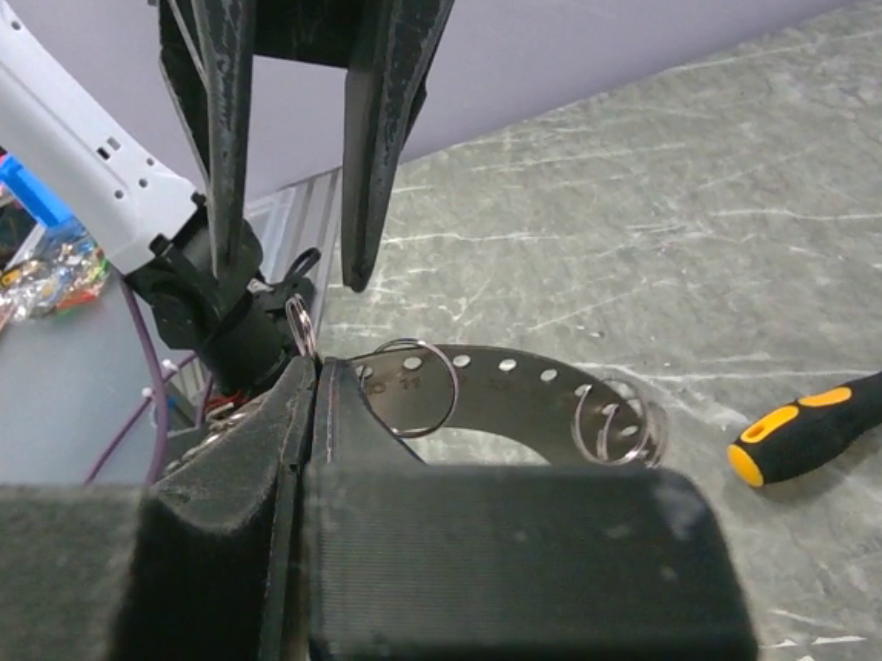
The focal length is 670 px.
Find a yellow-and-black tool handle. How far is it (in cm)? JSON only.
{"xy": [807, 431], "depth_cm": 29.6}
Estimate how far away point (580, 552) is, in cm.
3.1
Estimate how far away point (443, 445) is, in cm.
41.3
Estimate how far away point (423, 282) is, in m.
0.54
